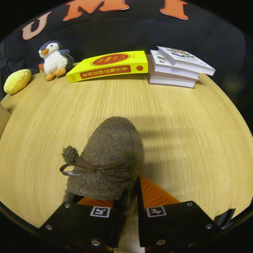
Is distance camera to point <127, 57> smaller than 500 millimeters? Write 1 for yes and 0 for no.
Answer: 1
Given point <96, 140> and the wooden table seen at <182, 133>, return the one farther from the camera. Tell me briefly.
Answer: The wooden table seen at <182, 133>.
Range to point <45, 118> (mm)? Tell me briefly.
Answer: Point <45, 118> sits about 248 millimeters away.
